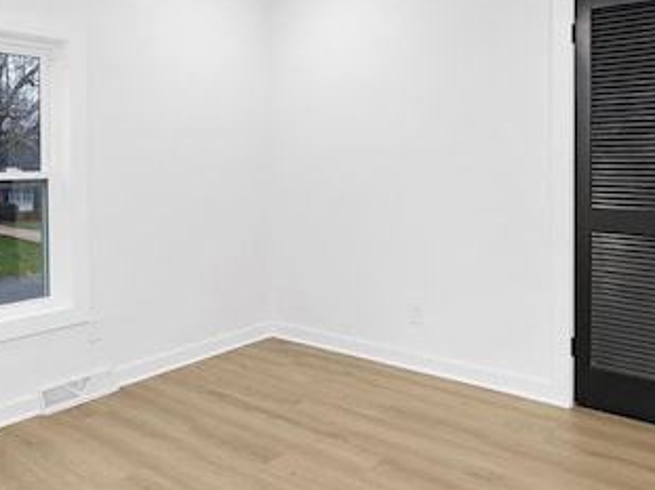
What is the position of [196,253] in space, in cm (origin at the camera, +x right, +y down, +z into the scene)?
(-86, 4, 434)

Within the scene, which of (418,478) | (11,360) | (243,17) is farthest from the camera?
(243,17)

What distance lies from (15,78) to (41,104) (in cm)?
19

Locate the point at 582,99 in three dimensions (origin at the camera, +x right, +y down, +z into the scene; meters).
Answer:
(1.34, -0.76, 3.28)

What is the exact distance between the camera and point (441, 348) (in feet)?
13.2

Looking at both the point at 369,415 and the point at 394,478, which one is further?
the point at 369,415

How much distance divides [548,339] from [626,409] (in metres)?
0.49

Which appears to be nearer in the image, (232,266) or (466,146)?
(466,146)

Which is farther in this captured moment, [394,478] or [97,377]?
[97,377]

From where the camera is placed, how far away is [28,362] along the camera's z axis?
3506 mm

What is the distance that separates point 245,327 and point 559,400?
2208 millimetres

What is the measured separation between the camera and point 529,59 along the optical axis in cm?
343

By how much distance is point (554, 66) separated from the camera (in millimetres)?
3323

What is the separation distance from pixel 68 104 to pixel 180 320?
1.54 m

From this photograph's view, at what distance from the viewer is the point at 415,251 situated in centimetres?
408

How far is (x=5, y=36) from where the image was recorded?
10.7 ft

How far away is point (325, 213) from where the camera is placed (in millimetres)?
4534

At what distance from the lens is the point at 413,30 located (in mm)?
3895

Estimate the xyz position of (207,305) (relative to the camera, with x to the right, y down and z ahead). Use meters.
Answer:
(-0.81, 0.39, 4.45)

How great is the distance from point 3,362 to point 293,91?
251 centimetres

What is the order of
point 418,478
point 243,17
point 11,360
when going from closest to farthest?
point 418,478, point 11,360, point 243,17

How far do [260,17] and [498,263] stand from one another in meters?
2.48

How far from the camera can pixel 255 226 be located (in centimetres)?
478
